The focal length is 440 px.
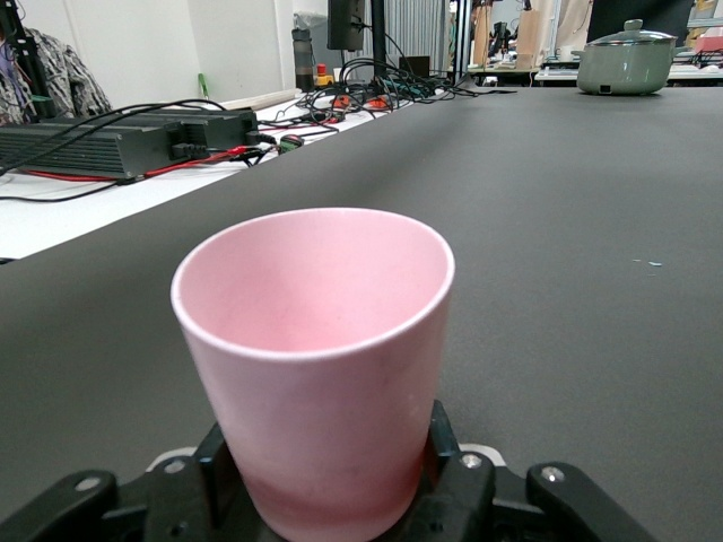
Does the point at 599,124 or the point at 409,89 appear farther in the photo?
the point at 409,89

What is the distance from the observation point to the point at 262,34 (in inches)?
100.30

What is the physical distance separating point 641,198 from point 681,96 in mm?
1079

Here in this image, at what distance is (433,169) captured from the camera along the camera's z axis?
0.529 meters

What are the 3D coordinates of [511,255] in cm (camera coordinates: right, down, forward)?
(10.2, -1.4, 30.6)

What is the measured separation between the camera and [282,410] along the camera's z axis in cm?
8.6

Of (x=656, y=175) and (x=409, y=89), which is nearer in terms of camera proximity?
(x=656, y=175)

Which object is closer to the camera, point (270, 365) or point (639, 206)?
point (270, 365)

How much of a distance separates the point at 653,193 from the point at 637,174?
7.3 centimetres

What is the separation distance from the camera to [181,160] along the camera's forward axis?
60.6cm

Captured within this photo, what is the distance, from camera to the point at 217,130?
62.1 centimetres

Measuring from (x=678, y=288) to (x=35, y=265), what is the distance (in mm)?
432

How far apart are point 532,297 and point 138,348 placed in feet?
0.711

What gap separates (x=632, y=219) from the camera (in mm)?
363

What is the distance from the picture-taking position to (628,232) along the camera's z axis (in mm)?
338

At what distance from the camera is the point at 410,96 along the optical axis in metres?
1.321

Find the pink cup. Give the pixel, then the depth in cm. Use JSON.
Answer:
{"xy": [316, 340], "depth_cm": 15.4}

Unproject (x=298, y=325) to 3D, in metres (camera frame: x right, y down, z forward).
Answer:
(-0.023, 0.017, 0.149)
